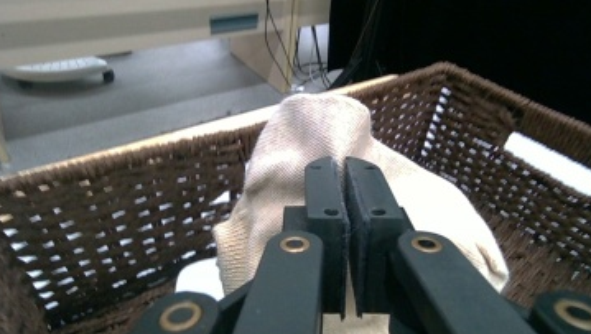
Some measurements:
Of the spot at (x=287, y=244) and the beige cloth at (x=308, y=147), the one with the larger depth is the beige cloth at (x=308, y=147).
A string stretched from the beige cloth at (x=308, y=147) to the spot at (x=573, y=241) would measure 11 in.
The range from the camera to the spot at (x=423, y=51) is 57 in.
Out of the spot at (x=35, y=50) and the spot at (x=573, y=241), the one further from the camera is the spot at (x=35, y=50).
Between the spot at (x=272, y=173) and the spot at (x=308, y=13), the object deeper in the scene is the spot at (x=308, y=13).
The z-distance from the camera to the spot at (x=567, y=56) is 41 in.
